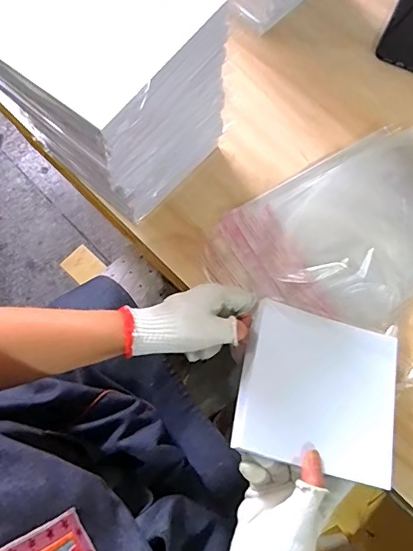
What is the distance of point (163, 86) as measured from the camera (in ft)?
1.128

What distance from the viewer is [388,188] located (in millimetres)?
565

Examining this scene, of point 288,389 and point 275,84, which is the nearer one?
point 288,389

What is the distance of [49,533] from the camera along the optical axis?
276mm

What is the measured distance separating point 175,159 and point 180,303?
0.157 metres

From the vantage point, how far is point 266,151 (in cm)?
57.9

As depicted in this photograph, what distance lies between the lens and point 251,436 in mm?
412

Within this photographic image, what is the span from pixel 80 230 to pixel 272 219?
98.0 cm

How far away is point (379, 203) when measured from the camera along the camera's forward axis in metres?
0.558

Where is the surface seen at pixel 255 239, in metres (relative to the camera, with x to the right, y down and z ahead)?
(0.059, -0.043, 0.534)

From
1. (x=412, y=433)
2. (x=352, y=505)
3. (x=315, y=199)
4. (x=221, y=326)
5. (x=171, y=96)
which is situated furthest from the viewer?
(x=352, y=505)

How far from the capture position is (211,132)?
51.5cm

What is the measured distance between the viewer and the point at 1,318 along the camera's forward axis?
399 mm

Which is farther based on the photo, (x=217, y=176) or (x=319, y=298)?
(x=217, y=176)

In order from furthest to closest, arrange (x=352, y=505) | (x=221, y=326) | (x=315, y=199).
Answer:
1. (x=352, y=505)
2. (x=315, y=199)
3. (x=221, y=326)

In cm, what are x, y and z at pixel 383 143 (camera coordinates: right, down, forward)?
(22.9, -17.0, 58.1)

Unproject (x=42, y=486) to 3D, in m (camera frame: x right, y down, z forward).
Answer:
(-0.112, 0.144, 0.301)

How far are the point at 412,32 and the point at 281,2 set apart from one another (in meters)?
0.195

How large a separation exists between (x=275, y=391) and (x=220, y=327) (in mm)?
84

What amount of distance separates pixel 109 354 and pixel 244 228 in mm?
222

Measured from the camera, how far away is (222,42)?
0.378m

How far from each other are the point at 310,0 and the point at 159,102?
1.427ft
